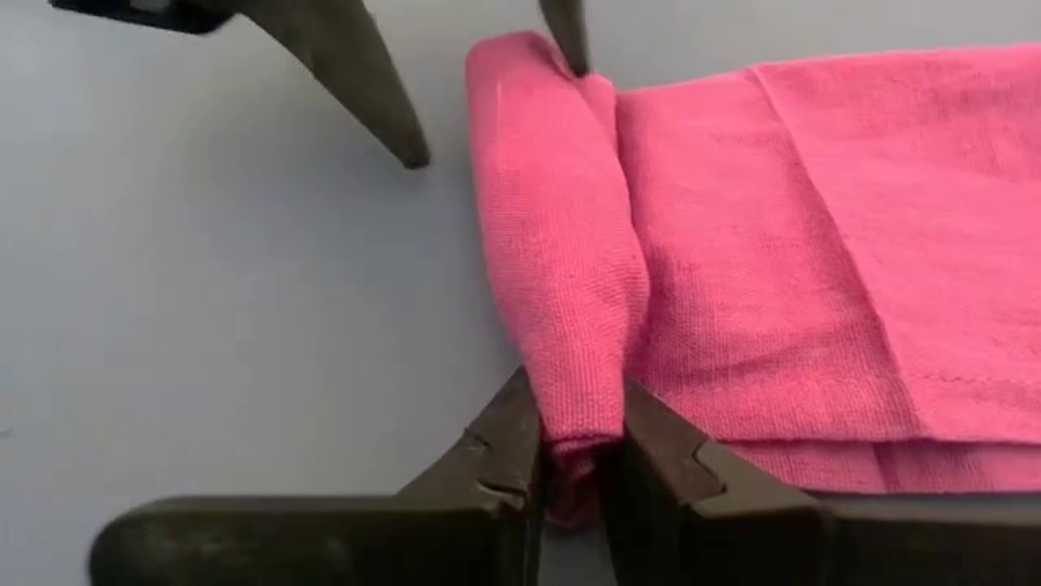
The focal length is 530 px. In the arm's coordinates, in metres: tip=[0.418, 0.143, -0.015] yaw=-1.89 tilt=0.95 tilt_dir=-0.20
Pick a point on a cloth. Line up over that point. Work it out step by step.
Cloth: pixel (760, 222)
Spot straight below the gripper: (573, 384)
Offset right in the picture ≈ 0.043 m
Offset up in the picture ≈ 0.034 m
Picture right, in the arm's axes = (cos(yaw), sin(yaw)) = (cos(-1.89), sin(-1.89)) = (-0.314, -0.949)
Picture up, in the arm's axes = (-sin(yaw), cos(yaw)) = (0.949, -0.314)
Move = offset right × picture right + offset up × picture up = 0.043 × (-0.314, -0.949) + 0.034 × (0.949, -0.314) = (0.019, -0.051) m
New position = tip + move = (0.418, 0.143) + (0.019, -0.051) = (0.437, 0.092) m
Length of the move = √(0.019² + (-0.051)²) = 0.054 m
Lined up already (within 0.02 m)? 0.054 ≥ 0.02, so no
